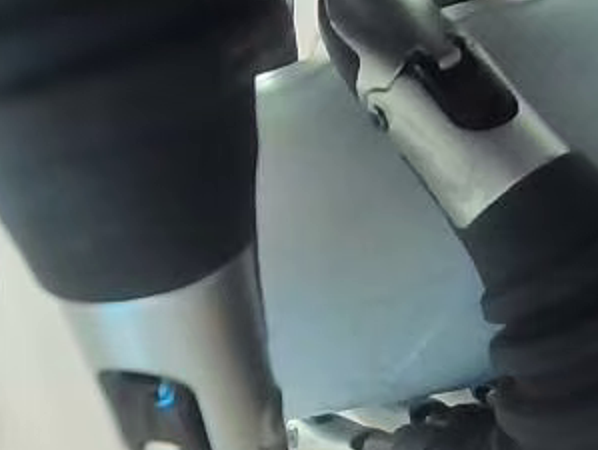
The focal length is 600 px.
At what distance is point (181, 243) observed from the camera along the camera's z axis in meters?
0.06

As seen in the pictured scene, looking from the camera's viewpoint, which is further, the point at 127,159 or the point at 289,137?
the point at 289,137

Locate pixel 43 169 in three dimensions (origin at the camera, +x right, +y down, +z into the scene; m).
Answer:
(-0.023, -0.005, 0.055)

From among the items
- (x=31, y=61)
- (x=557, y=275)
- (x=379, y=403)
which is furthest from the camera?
(x=379, y=403)

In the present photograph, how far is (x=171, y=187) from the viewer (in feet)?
0.20

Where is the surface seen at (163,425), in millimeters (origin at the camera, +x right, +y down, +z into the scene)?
(-16, 23, 68)

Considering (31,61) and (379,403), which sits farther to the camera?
(379,403)

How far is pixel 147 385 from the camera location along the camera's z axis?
6.6 cm

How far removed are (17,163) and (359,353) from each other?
73 mm

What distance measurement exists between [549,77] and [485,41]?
13mm

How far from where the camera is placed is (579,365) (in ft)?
0.26

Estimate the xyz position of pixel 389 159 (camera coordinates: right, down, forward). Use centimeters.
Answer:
(1.6, -1.1, 10.5)

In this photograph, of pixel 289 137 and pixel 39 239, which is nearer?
pixel 39 239

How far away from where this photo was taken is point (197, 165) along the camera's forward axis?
0.200ft

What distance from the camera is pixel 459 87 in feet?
0.31

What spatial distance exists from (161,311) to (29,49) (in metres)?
0.03

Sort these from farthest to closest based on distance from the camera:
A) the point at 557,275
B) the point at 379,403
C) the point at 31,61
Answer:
the point at 379,403
the point at 557,275
the point at 31,61

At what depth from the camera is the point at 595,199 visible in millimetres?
84

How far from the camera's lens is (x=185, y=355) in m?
0.07

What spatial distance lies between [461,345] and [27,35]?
3.43 inches

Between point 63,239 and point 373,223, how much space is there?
0.06 meters

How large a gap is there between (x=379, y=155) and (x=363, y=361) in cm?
3.8

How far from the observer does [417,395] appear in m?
0.12
